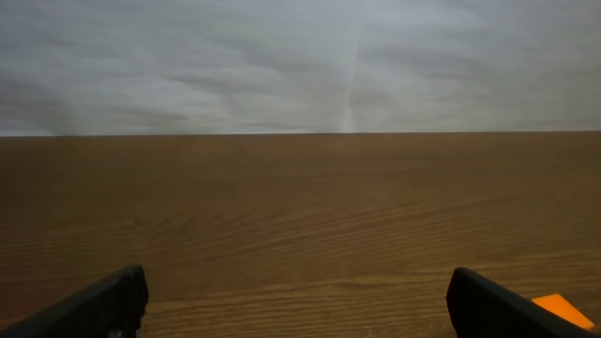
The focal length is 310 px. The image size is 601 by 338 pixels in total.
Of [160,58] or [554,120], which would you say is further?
[554,120]

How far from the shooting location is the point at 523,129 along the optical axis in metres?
0.795

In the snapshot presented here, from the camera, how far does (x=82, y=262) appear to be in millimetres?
317

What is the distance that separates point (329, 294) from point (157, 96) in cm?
46.7

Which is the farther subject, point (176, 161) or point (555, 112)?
point (555, 112)

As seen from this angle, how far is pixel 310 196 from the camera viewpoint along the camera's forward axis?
46.1 centimetres

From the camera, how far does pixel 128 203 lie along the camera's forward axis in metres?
0.409

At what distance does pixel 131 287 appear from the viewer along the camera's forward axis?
0.292 ft

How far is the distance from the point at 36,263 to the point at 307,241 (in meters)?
0.286

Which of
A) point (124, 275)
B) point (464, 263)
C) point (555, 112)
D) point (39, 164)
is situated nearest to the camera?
point (124, 275)

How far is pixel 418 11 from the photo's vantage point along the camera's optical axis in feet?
1.945

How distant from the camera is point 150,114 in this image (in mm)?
581

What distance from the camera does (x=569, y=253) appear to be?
0.396m

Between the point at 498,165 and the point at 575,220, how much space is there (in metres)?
0.170

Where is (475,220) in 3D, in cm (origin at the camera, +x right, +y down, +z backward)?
(24.6, 7.2, -44.2)

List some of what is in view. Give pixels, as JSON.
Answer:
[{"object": "orange cube", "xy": [563, 310]}]

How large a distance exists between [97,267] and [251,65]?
413 millimetres

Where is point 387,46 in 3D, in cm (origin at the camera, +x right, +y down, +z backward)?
(17.1, -23.9, -61.4)
